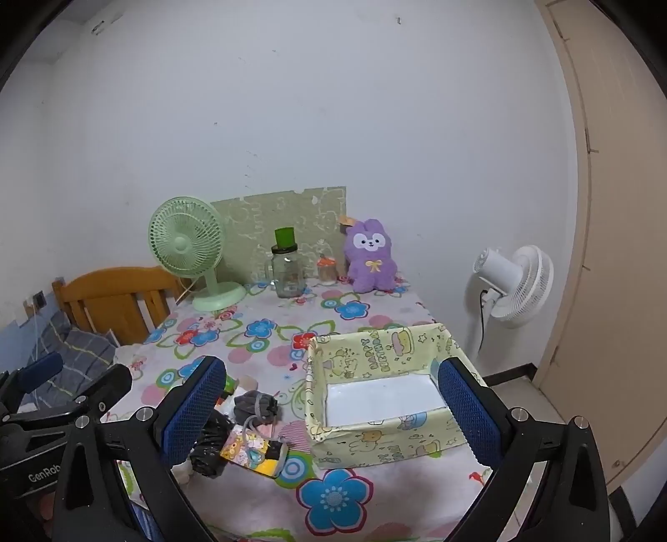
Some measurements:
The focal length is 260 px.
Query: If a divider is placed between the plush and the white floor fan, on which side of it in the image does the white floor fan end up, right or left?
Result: right
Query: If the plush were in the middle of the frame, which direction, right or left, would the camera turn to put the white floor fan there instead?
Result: right
